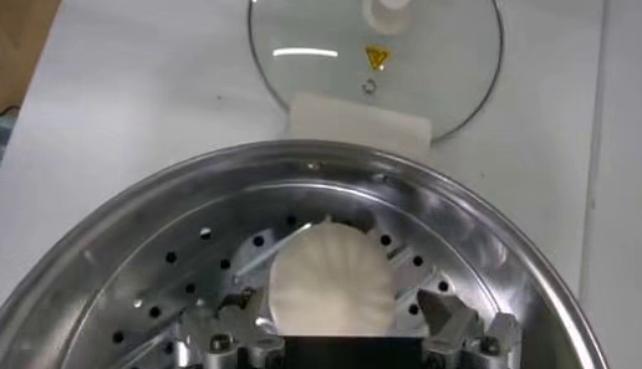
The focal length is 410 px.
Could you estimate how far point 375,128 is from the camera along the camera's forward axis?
22.2cm

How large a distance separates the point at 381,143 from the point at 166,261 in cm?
14.8

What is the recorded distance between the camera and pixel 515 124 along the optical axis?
1.496ft

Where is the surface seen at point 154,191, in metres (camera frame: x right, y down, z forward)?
(-0.078, 0.004, 0.190)

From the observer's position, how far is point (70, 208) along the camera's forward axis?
0.390m

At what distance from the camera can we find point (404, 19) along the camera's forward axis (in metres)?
0.420

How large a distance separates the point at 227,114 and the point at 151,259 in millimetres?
214

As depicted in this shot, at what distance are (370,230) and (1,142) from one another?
39.79 inches

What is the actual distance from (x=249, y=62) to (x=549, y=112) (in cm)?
34.0

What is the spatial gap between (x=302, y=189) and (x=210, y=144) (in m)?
0.191

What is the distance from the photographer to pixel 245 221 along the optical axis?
25.9 centimetres

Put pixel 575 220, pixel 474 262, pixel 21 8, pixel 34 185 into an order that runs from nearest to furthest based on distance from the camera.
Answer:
pixel 474 262
pixel 34 185
pixel 575 220
pixel 21 8

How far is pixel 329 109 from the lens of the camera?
0.736 ft

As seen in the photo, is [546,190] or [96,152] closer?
[96,152]

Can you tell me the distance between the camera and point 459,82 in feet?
1.506

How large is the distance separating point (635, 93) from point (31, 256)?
67.2 cm

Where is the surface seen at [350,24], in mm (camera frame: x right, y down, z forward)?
(33, -178, 461)

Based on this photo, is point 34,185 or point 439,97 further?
point 439,97

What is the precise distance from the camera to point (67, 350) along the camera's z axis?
22.5 cm

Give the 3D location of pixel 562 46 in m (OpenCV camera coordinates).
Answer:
(0.286, -0.163, 0.484)

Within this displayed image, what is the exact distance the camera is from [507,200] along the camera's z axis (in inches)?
17.15

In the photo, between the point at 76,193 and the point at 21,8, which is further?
the point at 21,8

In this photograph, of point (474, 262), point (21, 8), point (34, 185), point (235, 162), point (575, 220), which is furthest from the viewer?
point (21, 8)
